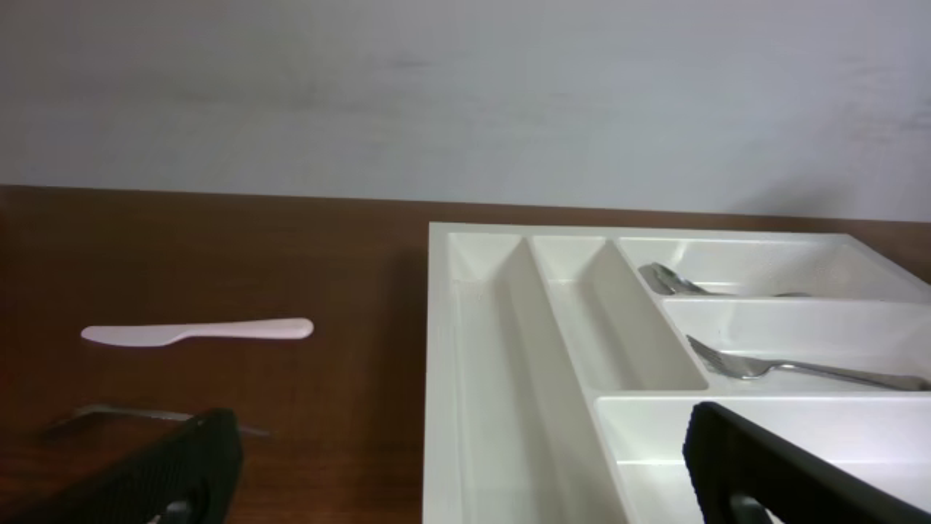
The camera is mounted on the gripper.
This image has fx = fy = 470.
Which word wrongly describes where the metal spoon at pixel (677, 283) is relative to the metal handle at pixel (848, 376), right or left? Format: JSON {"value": "right"}
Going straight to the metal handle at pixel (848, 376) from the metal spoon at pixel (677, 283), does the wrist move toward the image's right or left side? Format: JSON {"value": "right"}
